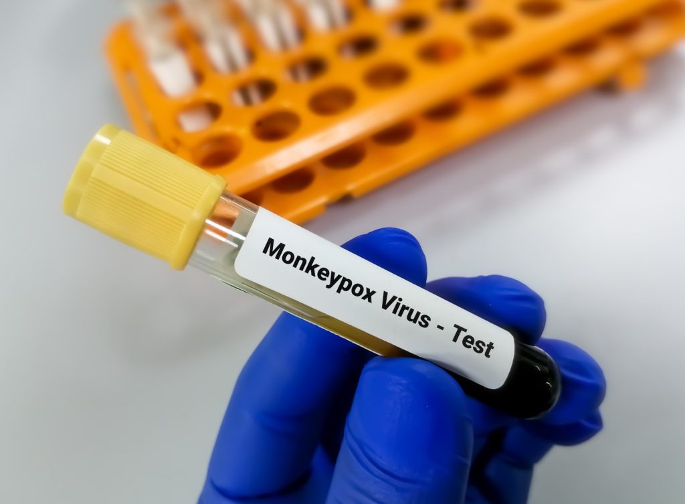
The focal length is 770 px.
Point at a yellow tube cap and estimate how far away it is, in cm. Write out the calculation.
Position in the image: (142, 195)
Edges: (77, 164), (203, 224)
Apparent span = √((203 − 77)² + (224 − 164)²) = 140 px
True span ≈ 2.5 cm
Depth = focal length × true span ÷ apparent span = 770 × 2.5 ÷ 140 = 13.8 cm
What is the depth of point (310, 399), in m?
0.173
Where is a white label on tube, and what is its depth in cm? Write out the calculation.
Position in the image: (372, 299)
Edges: (245, 239), (510, 367)
Apparent span = √((510 − 245)² + (367 − 239)²) = 294 px
True span ≈ 5.5 cm
Depth = focal length × true span ÷ apparent span = 770 × 5.5 ÷ 294 = 14.4 cm
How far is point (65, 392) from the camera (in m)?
0.206
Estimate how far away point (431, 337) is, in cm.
14.9
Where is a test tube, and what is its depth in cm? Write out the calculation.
Position in the image: (296, 270)
Edges: (77, 166), (556, 396)
Apparent span = √((556 − 77)² + (396 − 166)²) = 531 px
True span ≈ 9.8 cm
Depth = focal length × true span ÷ apparent span = 770 × 9.8 ÷ 531 = 14.2 cm
